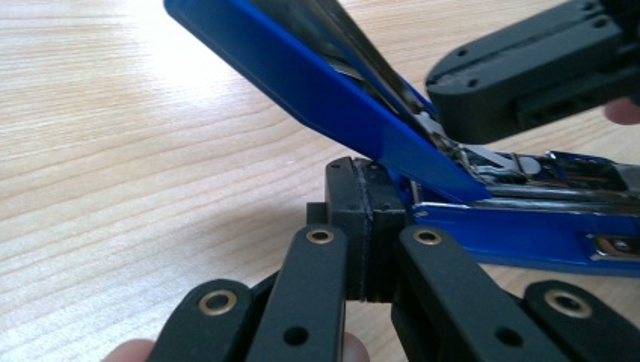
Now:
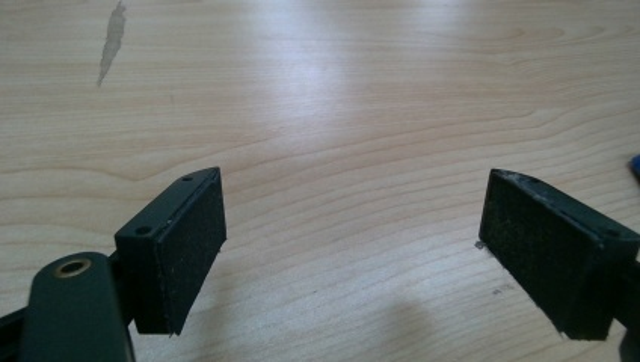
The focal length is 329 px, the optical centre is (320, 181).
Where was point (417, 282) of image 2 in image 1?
out of view
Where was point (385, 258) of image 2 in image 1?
out of view
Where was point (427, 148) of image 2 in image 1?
[83, 186]
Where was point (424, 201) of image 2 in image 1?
[34, 282]
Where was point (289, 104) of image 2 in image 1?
out of view
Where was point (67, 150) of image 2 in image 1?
out of view
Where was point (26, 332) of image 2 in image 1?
on the gripper
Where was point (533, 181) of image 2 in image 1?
on the gripper
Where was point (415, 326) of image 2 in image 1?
out of view
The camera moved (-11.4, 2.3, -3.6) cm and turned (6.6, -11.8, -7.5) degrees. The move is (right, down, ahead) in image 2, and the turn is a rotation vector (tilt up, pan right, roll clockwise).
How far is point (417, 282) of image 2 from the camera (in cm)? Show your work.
Match in image 1: out of view, so can't triangulate
Depth by eye ~ 12.1 cm
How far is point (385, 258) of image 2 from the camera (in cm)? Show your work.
Match in image 1: out of view, so can't triangulate
Depth by eye ~ 12.5 cm
